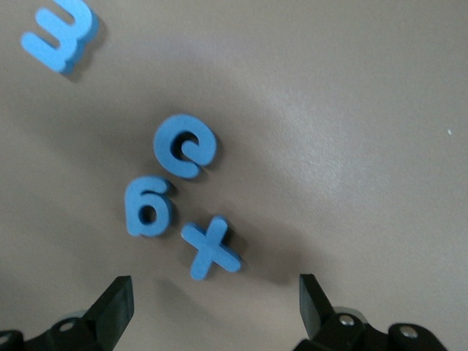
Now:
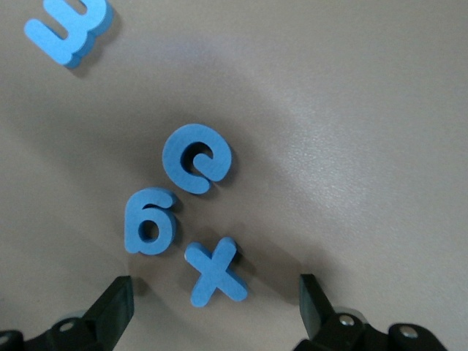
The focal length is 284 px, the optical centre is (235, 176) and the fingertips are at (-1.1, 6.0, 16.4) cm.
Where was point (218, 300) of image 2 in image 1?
[215, 273]
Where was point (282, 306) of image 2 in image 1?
[275, 277]
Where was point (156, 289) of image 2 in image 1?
[159, 267]
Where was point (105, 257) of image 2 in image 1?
[110, 242]
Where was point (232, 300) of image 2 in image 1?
[227, 271]
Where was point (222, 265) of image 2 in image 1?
[216, 240]
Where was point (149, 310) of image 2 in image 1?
[155, 288]
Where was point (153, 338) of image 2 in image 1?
[160, 313]
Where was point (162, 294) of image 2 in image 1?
[165, 271]
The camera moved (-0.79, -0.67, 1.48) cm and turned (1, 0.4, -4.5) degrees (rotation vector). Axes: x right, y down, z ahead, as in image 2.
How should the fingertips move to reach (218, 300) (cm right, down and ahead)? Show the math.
Match in image 1: (215, 273)
Lens distortion: small
With the camera's turn undone = (215, 273) rotated by (-1, -0.4, 4.5) degrees = (205, 277)
Shift in y = 277 - 300 = -23 px
Pixels from centre = 277 - 176 = 101 px
Depth = (focal length × move down - pixels from centre × move ahead) / shift = (284 × (-0.67) - 101 × 1.48) / (-23) = (-190.28 - 149.48) / (-23) = -339.76 / (-23) = 14.8 cm
Right of the camera = (x - centre x) × depth / focal length = (218 - 235) × 14.8 / 284 = -0.9 cm
Down from the camera = (y - centre y) × depth / focal length = (300 - 176) × 14.8 / 284 = 6.5 cm
Offset = (right, down, depth) - fingertips = (-0.9, 6.5, 14.8) - (-1.1, 6.0, 16.4) = (0.2, 0.5, -1.6) cm
Between the fingers? yes
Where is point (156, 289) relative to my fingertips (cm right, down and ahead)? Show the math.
Match in image 1: (159, 267)
Lens distortion: small
With the camera's turn undone = (159, 267) rotated by (-1, -0.4, 4.5) degrees = (149, 266)
Shift in y = 266 - 289 = -23 px
Pixels from centre = 266 - 176 = 90 px
Depth = (focal length × move down - pixels from centre × move ahead) / shift = (284 × (-0.67) - 90 × 1.48) / (-23) = (-190.28 - 133.2) / (-23) = -323.48 / (-23) = 14.1 cm
Right of the camera = (x - centre x) × depth / focal length = (156 - 235) × 14.1 / 284 = -3.9 cm
Down from the camera = (y - centre y) × depth / focal length = (289 - 176) × 14.1 / 284 = 5.6 cm
Offset = (right, down, depth) - fingertips = (-3.9, 5.6, 14.1) - (-1.1, 6.0, 16.4) = (-2.8, -0.4, -2.3) cm
Between the fingers? maybe
